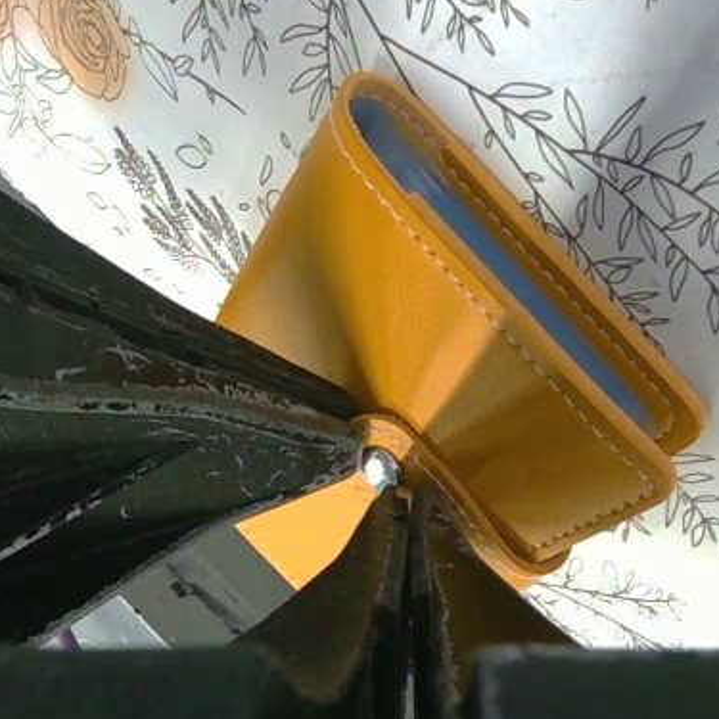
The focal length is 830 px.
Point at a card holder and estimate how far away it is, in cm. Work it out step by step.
Position in the image: (411, 290)
Opposite edges: (289, 184), (651, 505)
Size in pixels = √((651 − 289)² + (505 − 184)²) = 484 px
Real size ≈ 7.5 cm
Depth = focal length × real size ÷ size in pixels = 830 × 7.5 ÷ 484 = 12.9 cm
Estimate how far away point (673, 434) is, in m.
0.125
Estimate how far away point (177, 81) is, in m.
0.158
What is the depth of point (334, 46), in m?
0.131
